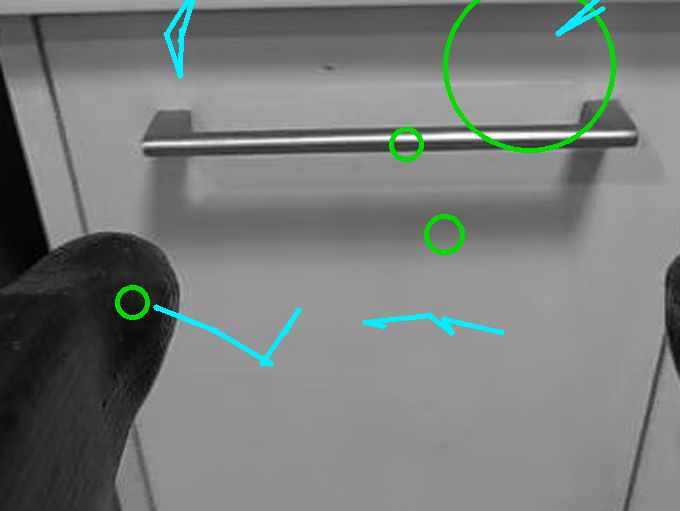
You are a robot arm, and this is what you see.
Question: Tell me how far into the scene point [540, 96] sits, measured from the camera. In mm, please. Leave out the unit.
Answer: 332

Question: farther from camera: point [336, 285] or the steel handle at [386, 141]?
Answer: point [336, 285]

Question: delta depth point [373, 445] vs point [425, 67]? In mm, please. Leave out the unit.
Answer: 136

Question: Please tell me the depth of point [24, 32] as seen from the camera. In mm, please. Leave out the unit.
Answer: 322

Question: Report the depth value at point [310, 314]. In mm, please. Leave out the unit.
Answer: 406

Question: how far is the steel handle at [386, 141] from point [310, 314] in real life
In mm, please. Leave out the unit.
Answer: 120

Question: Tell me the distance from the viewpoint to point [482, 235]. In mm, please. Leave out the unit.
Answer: 375

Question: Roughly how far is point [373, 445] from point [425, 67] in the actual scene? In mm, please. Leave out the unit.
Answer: 231

